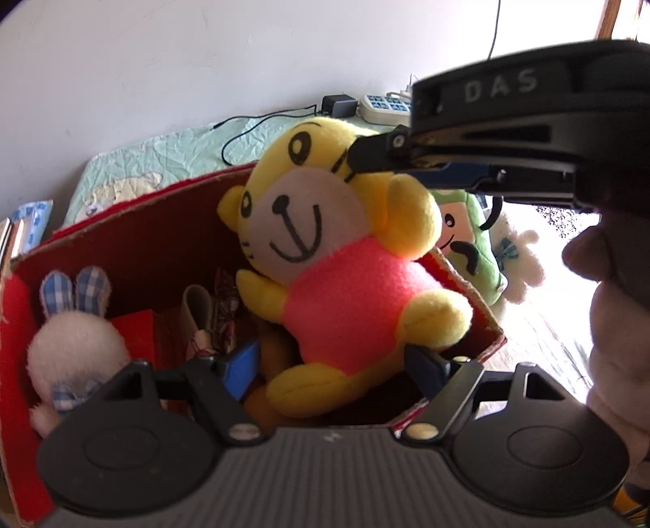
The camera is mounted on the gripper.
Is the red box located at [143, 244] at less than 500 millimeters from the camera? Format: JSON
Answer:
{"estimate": true}
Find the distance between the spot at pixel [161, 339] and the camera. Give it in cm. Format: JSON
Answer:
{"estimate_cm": 20.8}
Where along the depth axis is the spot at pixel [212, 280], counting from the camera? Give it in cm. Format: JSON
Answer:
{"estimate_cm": 25.6}
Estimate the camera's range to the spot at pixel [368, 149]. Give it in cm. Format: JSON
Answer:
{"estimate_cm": 12.1}
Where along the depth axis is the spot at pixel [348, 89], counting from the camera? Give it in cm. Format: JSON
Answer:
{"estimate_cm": 57.6}
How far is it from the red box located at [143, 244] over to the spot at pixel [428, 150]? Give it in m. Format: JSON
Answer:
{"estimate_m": 0.203}
